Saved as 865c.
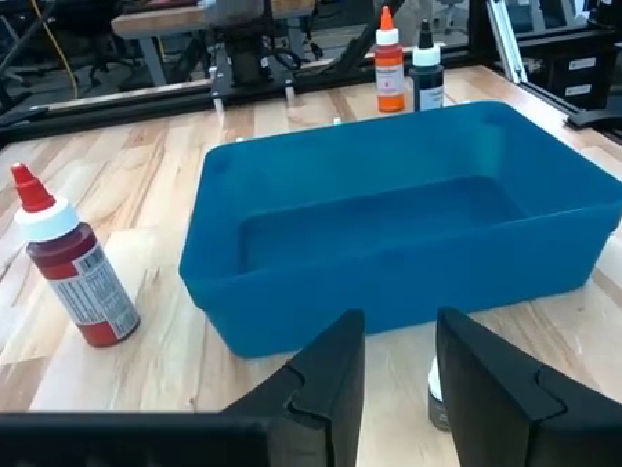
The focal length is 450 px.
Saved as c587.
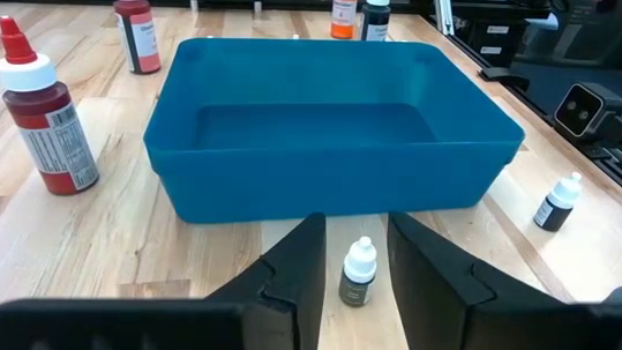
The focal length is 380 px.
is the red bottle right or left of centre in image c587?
left
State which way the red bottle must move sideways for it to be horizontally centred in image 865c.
right
